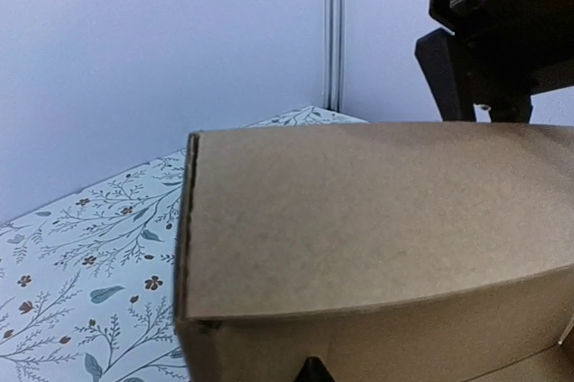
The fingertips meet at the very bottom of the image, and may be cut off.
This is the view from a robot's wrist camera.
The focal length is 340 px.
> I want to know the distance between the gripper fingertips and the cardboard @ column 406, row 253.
6.2 cm
